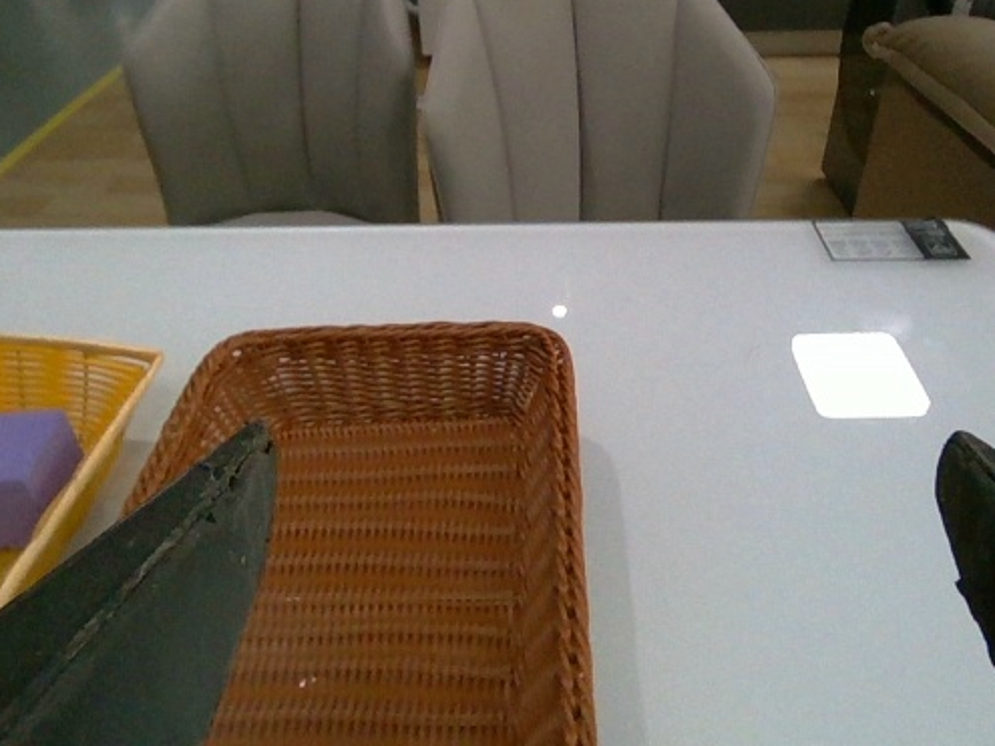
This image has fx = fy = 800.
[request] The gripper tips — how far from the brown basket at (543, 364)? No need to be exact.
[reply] ~0.43 m
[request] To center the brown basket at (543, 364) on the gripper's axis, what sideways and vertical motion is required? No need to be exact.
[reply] 0.01 m left; 0.25 m down
